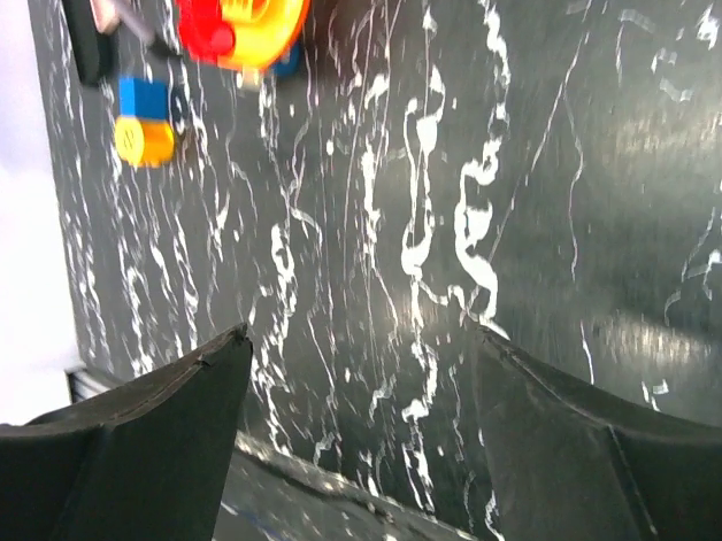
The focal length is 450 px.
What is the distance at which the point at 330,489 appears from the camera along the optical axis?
0.37 m

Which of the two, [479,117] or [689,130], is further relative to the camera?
[479,117]

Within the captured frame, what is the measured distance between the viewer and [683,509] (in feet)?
0.18

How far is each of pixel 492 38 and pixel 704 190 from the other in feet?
0.41

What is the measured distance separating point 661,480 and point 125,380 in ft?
2.25

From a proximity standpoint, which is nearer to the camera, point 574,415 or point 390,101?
point 574,415

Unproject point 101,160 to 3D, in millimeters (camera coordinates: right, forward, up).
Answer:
(-330, 573, 141)

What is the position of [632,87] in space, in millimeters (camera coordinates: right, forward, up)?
(120, 197, 81)

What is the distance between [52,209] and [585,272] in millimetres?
795

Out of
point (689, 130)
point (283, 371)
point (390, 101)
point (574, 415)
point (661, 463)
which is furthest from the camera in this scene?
point (283, 371)

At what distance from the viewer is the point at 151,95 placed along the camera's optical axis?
0.44 m

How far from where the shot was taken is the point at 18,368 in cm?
72.1

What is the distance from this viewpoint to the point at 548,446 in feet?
0.28

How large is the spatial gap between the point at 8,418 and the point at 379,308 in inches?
29.20

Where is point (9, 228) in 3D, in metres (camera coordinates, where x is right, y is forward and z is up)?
(-0.546, 0.697, 0.066)

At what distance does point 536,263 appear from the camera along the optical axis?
9.23 inches

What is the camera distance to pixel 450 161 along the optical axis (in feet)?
0.85

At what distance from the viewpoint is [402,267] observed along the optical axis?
0.29 m

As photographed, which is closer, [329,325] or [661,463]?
[661,463]

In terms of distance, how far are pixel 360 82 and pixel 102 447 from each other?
27.4 cm

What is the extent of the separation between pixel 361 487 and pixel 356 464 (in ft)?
0.06

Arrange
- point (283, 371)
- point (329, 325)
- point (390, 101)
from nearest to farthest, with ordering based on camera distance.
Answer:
point (390, 101) → point (329, 325) → point (283, 371)

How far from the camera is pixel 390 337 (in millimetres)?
305
